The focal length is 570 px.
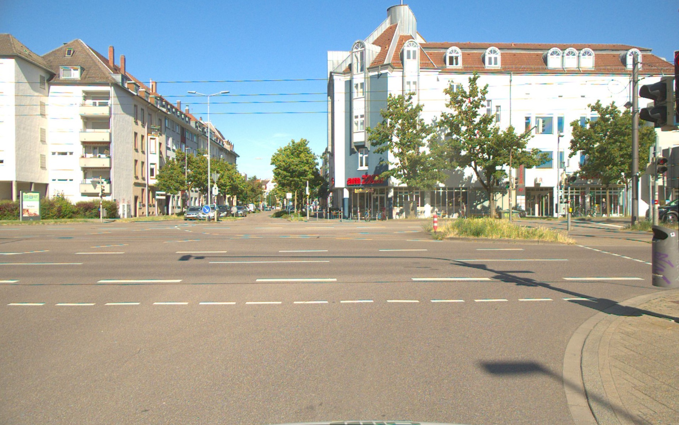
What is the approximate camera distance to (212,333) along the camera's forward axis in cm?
663

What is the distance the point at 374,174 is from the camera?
180 ft

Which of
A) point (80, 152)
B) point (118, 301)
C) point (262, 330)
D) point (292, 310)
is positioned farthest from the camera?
point (80, 152)

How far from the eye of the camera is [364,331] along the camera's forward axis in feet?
21.9

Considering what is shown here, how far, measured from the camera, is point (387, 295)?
9119mm

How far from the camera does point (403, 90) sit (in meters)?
55.1

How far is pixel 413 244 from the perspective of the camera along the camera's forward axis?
757 inches

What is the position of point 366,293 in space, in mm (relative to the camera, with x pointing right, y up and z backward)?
(345, -1310, -9299)

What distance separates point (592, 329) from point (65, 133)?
64.7 meters

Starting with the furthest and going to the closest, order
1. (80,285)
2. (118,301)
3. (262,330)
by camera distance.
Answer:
(80,285) > (118,301) > (262,330)

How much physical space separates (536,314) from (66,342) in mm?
5736

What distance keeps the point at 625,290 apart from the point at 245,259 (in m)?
8.95

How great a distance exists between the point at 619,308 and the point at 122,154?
64256 mm

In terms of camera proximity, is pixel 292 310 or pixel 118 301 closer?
pixel 292 310

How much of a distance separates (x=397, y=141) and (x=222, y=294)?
3818 cm

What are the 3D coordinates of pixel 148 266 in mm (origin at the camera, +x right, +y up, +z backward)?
(-4594, -1286, -13361)

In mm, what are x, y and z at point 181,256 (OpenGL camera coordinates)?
(-4471, -1238, -15591)

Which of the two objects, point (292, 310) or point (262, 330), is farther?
point (292, 310)

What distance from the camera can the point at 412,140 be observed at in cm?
4612

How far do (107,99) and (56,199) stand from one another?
1188 cm

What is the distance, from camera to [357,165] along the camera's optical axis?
5641 cm

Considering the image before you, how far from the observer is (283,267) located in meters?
12.8

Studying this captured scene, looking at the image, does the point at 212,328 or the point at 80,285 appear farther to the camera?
the point at 80,285
